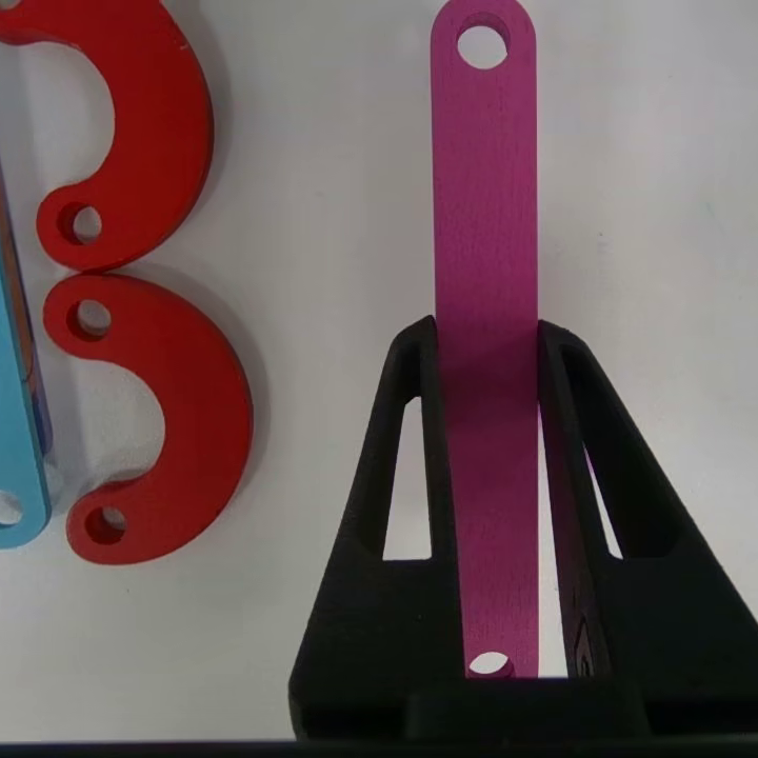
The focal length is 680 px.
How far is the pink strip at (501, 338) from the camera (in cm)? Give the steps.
Physical size: about 1.8 cm
Edge pixels: (438, 339), (536, 338)
Size in the image = sqrt((536 - 438)^2 + (339 - 338)^2) = 98 px
Distance = focal length * physical size / size in the image = 680 * 1.8 / 98 = 12.5 cm
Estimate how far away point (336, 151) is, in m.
0.166
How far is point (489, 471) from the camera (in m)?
0.131
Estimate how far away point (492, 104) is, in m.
0.121
